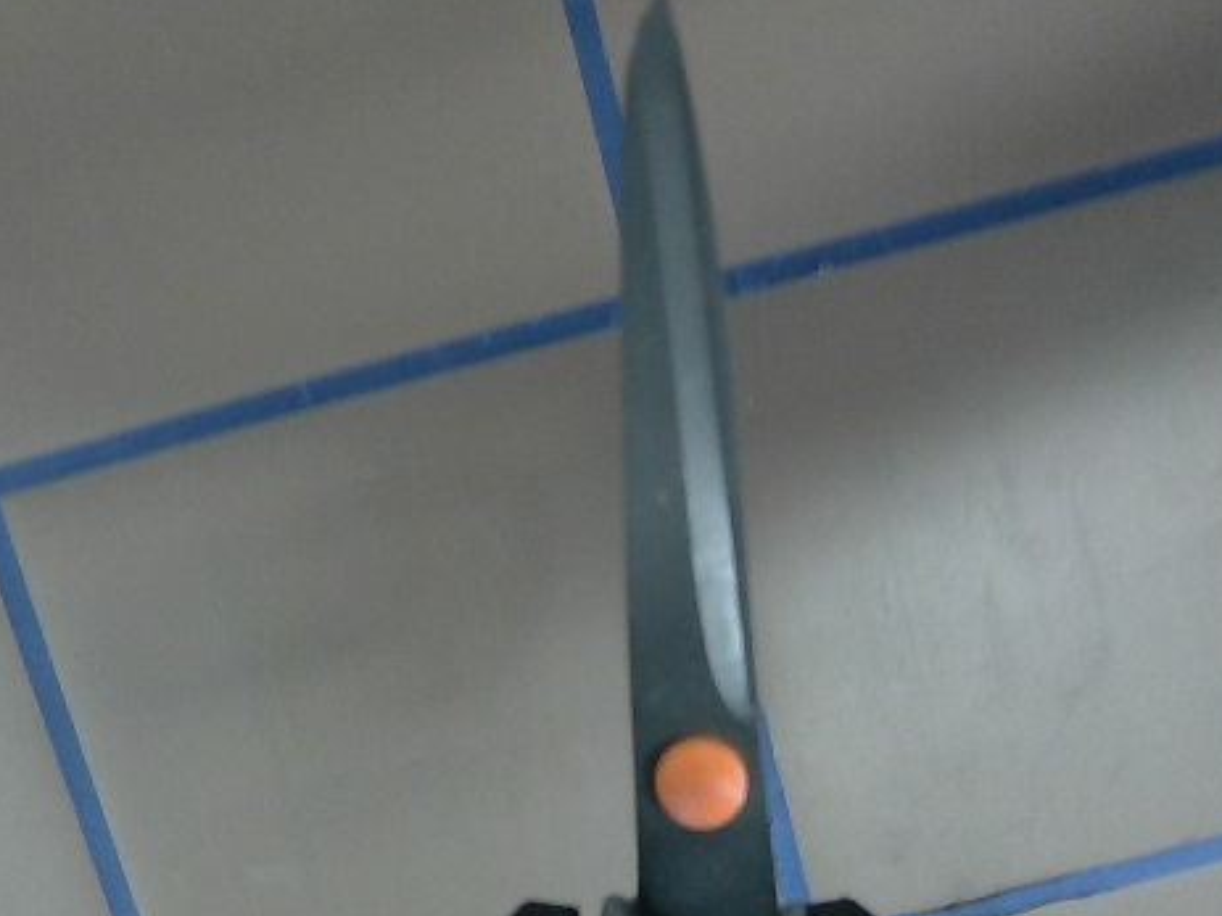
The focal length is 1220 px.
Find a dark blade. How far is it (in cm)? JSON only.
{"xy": [706, 880], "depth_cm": 13.0}
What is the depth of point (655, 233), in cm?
12.8
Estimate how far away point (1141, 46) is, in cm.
40.6
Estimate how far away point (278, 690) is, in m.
0.430
